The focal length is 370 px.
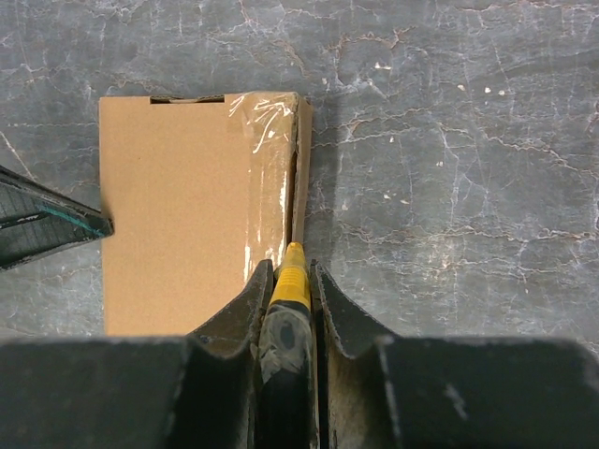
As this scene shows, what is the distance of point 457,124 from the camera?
0.658ft

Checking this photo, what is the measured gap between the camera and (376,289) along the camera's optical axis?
224 millimetres

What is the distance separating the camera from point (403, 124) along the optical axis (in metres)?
0.21

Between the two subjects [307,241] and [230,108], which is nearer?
[230,108]

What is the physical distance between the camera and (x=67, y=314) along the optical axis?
29.5 cm

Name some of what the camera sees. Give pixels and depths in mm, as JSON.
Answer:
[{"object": "box", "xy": [169, 215], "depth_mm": 219}, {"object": "yellow utility knife", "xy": [292, 293], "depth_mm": 102}]

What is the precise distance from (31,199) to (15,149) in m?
0.12

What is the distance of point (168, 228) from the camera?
0.22m

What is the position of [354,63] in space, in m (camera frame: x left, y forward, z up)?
(-0.033, 0.211, 0.094)

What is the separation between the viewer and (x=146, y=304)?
0.23 m

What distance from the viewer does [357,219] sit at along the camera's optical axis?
0.728 feet

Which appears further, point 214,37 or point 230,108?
point 214,37

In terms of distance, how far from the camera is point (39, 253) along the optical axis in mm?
216

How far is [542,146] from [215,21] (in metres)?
0.21

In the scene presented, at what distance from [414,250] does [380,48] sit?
11.8 cm

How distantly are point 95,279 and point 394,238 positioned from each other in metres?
0.23

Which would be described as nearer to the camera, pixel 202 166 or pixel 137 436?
pixel 137 436

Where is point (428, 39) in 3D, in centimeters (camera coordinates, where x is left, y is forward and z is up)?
(-7.2, 19.9, 10.2)
